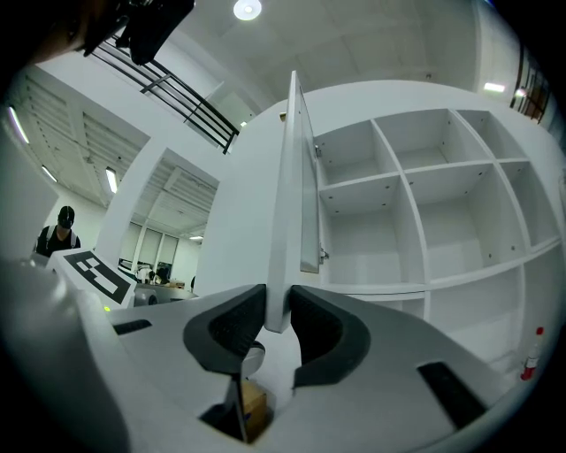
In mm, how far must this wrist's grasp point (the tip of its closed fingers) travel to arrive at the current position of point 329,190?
394

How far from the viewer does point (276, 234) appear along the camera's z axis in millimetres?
116

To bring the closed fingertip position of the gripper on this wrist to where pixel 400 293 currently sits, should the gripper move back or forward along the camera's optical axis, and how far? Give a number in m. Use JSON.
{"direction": "forward", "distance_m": 0.113}

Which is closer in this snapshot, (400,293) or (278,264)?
(278,264)

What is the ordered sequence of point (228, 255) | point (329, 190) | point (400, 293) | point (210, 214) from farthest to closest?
point (210, 214) → point (228, 255) → point (329, 190) → point (400, 293)

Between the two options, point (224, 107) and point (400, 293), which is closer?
point (400, 293)

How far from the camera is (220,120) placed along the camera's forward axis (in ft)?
6.206

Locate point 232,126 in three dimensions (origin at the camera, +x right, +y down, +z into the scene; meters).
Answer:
(-0.924, -1.738, 2.053)

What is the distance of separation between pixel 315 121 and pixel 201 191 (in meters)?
2.137

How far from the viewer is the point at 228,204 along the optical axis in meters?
1.262

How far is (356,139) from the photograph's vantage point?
0.522 metres

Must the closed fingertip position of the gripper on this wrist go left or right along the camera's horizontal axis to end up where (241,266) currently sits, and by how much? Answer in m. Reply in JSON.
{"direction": "left", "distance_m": 0.268}

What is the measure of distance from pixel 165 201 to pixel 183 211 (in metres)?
0.531

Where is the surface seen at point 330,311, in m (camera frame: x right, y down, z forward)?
(0.026, 0.049, 0.063)

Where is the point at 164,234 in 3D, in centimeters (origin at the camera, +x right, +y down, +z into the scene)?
(-520.1, 56.1, 476.7)

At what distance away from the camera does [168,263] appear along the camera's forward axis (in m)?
4.732

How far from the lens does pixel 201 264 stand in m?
1.174

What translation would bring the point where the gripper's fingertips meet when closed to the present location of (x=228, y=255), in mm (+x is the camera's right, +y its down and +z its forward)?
(-412, 203, 870)

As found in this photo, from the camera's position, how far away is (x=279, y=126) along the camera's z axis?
134.6 centimetres

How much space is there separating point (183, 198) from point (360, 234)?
2931mm

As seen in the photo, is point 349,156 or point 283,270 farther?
point 349,156

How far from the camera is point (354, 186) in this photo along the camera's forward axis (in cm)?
39.3

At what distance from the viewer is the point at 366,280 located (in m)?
0.444

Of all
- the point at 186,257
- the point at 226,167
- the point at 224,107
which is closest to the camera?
the point at 226,167

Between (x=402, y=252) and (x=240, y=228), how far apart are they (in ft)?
3.251

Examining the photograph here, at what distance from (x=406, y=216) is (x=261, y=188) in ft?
3.108

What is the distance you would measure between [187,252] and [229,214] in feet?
19.072
